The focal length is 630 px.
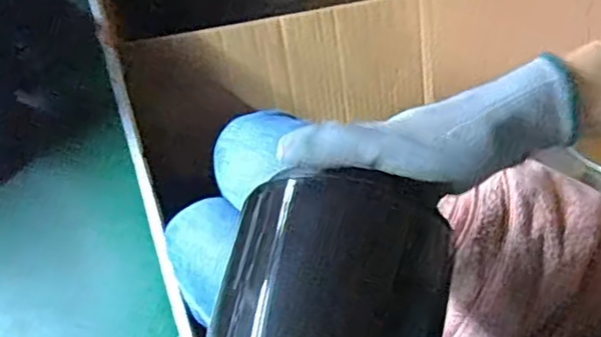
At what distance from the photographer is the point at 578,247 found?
482 millimetres

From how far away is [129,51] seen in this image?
71.8 centimetres

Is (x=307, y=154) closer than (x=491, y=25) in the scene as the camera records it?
Yes

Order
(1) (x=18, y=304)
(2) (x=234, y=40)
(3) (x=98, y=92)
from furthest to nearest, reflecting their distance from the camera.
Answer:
(2) (x=234, y=40) → (3) (x=98, y=92) → (1) (x=18, y=304)

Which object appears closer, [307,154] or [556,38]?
[307,154]

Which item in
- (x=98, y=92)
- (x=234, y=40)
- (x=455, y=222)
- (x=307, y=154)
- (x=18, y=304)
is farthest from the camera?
(x=234, y=40)

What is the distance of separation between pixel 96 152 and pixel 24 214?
0.094 m

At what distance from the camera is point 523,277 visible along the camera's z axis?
476 mm

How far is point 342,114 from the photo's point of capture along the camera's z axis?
0.777 m

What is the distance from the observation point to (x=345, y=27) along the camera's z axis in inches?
29.52

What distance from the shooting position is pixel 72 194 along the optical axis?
64.9 centimetres

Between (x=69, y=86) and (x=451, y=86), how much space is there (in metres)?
0.451

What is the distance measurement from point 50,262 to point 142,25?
1.450 ft

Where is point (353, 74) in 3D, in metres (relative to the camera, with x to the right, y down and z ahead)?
(0.064, -0.113, 0.770)

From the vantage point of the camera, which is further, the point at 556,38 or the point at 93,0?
the point at 556,38

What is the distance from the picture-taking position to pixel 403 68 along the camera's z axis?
2.556 feet

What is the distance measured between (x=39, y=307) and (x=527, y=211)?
446mm

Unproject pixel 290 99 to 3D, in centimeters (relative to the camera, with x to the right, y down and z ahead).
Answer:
(-1.1, -8.2, 76.8)

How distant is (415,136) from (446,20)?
48.9 centimetres

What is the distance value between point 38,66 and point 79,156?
0.098 metres

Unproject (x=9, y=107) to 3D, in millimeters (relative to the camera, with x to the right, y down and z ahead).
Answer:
(-291, -60, 646)

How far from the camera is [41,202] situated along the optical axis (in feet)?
2.107

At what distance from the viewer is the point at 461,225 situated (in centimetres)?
47.2
